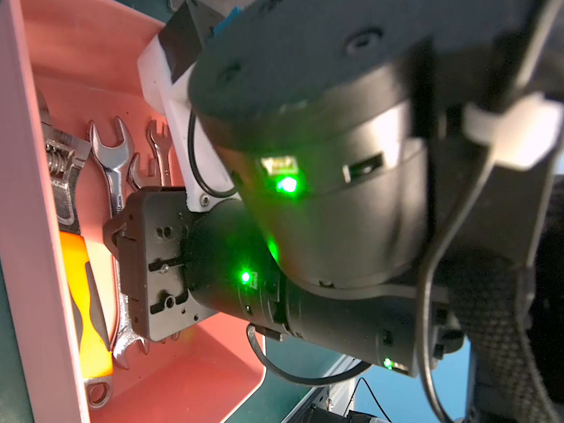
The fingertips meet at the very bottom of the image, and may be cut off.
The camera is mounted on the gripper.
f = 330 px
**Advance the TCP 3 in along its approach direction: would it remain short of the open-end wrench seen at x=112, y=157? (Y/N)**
Y

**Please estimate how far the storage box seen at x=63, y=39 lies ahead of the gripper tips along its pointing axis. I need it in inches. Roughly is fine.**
5

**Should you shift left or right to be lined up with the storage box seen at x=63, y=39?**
left

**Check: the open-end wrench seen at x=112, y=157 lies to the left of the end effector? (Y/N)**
Y

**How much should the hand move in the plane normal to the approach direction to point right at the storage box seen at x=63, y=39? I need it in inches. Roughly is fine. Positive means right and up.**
(-3, 4)

